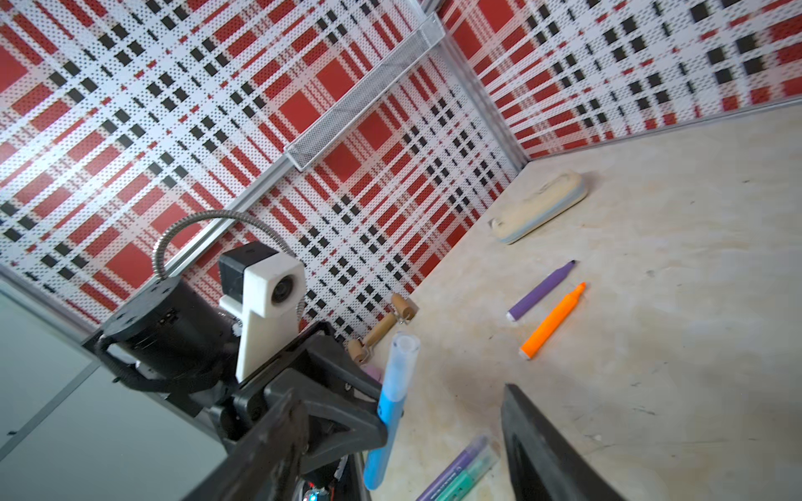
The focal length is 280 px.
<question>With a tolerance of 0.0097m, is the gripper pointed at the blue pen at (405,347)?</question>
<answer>no</answer>
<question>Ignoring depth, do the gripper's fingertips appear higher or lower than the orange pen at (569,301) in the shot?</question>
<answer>lower</answer>
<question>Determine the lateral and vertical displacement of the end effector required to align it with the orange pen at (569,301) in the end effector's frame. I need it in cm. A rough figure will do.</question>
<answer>right by 21cm and down by 13cm</answer>
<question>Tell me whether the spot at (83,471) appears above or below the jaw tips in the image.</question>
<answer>below</answer>
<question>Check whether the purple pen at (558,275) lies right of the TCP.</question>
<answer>yes</answer>
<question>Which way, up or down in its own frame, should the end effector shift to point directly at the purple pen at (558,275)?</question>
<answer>down</answer>
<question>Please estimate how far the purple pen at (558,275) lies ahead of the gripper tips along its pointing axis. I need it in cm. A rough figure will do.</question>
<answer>29cm</answer>
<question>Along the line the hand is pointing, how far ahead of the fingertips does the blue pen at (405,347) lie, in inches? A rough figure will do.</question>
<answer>2in</answer>
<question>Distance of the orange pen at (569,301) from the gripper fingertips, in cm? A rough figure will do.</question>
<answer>34cm</answer>
